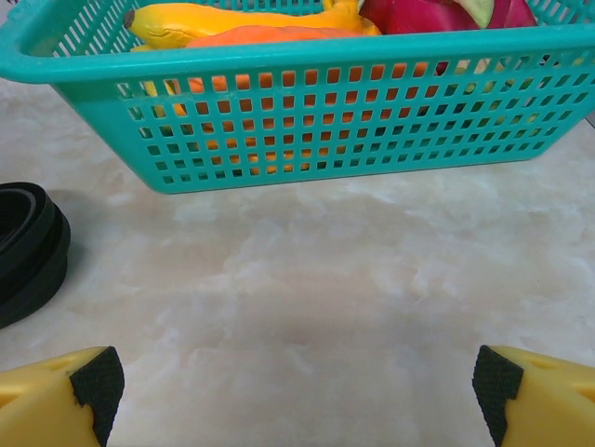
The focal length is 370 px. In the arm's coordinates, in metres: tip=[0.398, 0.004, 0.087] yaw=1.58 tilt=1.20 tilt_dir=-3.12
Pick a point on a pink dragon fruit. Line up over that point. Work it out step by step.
Pink dragon fruit: at (428, 14)
Going straight down, the gripper lands at: (303, 440)
Gap right in the image ~ 0.094 m
Gap up in the image ~ 0.251 m
Image right, in the arm's axes = (cos(yaw), sin(yaw)) = (cos(1.58), sin(1.58)) = (-0.009, 1.000)
Image up, in the arm's axes = (-sin(yaw), cos(yaw)) = (-1.000, -0.009)
Move = gap right * image right + gap up * image up = 0.094 * (-0.009, 1.000) + 0.251 * (-1.000, -0.009) = (-0.252, 0.092) m
Target = tip + move = (0.398, 0.004) + (-0.252, 0.092) = (0.146, 0.096) m
Length of the move = sqrt((-0.252)**2 + 0.092**2) = 0.268 m
Lined up before moving (within 0.02 m)? 0.268 >= 0.02, so no
